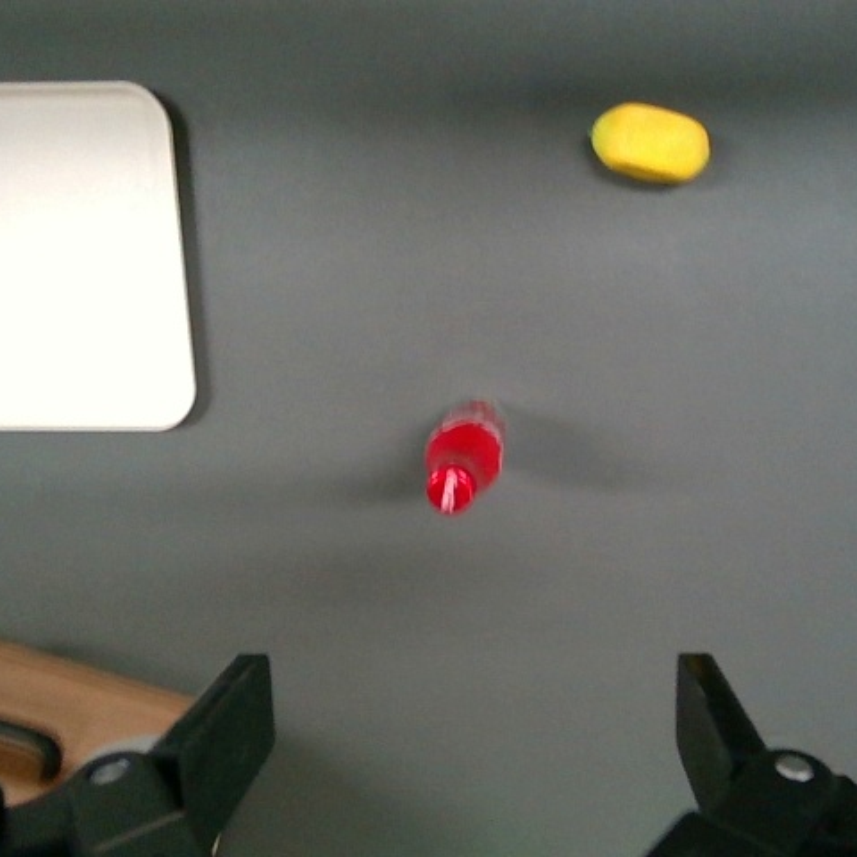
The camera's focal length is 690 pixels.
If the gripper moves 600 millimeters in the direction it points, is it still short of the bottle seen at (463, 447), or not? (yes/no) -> no
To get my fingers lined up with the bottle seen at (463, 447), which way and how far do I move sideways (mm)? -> 20 millimeters left
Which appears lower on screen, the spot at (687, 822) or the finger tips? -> the spot at (687, 822)
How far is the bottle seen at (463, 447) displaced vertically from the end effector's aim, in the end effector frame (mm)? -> 8 millimeters up
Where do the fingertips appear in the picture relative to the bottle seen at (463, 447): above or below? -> below
